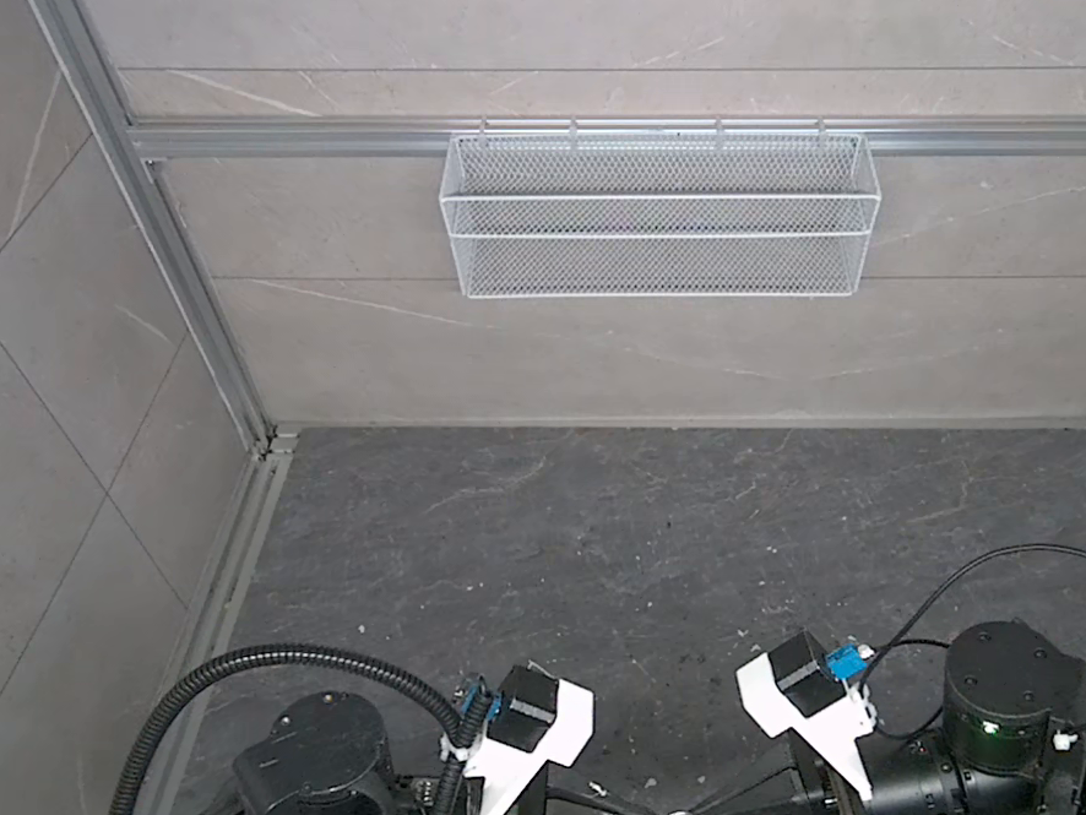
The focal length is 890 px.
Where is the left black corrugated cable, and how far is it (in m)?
(410, 694), 0.430 m
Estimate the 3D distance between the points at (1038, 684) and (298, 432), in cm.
107.4
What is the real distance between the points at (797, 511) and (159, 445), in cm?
76.5
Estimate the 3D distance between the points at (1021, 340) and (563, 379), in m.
0.605
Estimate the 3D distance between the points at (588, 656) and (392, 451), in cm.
42.3
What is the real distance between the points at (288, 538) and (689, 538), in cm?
50.2
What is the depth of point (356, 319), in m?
1.123
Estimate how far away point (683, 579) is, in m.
1.073
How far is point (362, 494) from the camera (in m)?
1.158
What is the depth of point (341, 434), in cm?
122.6
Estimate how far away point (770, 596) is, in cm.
105.9
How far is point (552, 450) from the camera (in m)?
1.206
